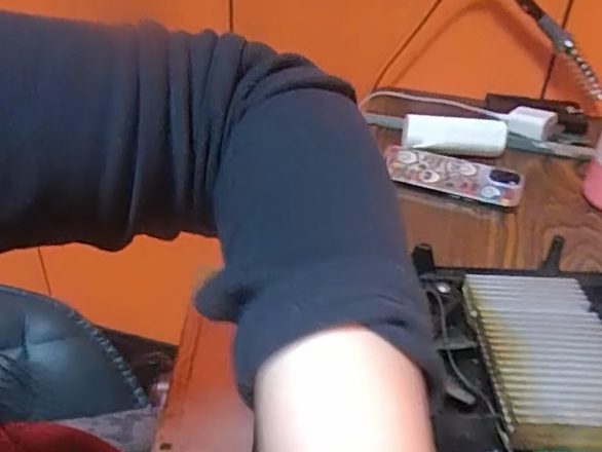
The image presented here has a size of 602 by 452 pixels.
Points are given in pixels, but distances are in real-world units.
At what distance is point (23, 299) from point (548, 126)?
1.977ft

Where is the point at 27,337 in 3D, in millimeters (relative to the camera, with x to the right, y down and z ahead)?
(-312, 127, 656)

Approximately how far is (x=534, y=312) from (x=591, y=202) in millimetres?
201

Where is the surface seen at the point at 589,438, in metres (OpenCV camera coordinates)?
(0.156, 0.115, 0.311)

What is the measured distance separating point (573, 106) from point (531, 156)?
0.370 feet

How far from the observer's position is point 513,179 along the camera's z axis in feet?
1.80

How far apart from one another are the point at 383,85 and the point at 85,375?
52.9cm

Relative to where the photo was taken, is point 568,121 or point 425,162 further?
point 568,121

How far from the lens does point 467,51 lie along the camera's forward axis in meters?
0.75

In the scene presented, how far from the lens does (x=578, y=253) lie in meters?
0.49

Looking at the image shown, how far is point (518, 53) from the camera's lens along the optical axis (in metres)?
0.77

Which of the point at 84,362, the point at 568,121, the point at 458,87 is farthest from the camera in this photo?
the point at 458,87

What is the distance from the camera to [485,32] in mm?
709

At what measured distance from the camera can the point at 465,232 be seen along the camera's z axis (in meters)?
0.52

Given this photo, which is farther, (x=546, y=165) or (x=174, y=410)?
(x=546, y=165)

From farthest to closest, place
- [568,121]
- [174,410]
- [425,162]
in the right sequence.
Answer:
[568,121] > [425,162] > [174,410]

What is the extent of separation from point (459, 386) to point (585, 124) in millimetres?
434

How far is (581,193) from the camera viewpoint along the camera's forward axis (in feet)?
1.78

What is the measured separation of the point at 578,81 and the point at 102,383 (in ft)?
2.25

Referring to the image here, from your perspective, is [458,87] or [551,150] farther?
[458,87]

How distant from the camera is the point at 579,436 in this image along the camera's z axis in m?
0.31

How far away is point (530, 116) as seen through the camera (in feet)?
2.06

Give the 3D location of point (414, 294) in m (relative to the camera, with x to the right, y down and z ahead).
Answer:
(0.074, 0.045, 0.375)
